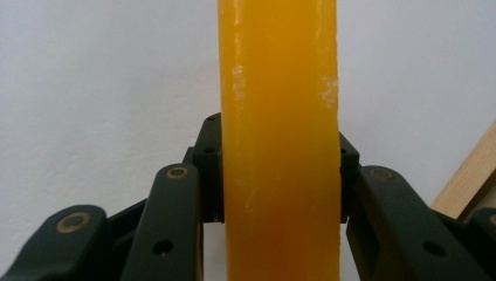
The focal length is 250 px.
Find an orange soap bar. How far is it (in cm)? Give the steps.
Pixel: (281, 155)
Edge pixels: (222, 142), (338, 138)
Size in the image = √((338 - 222)² + (142 - 138)²) = 116 px
Actual size ≈ 3.4 cm
Depth = focal length × actual size / size in the image = 250 × 3.4 / 116 = 7.3 cm
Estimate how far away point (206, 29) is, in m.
0.130
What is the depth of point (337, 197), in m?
0.074
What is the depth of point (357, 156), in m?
0.080
